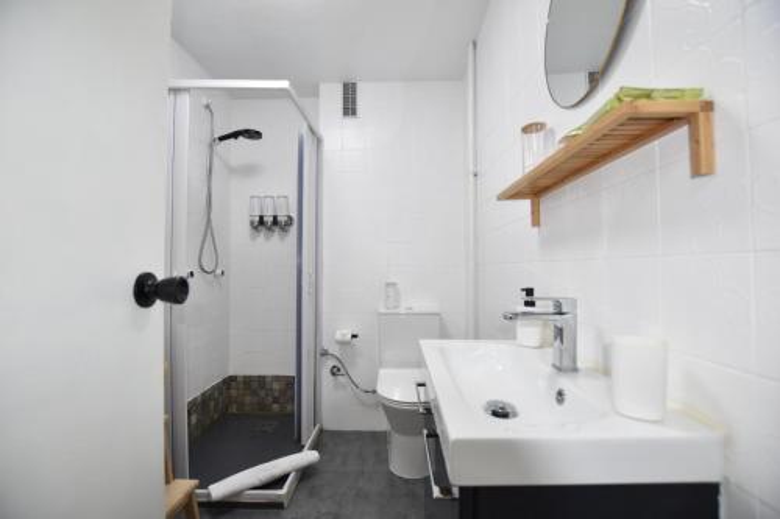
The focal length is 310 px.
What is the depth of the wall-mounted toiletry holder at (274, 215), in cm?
234.6
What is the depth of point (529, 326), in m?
1.04
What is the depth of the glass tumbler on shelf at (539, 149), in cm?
106.8
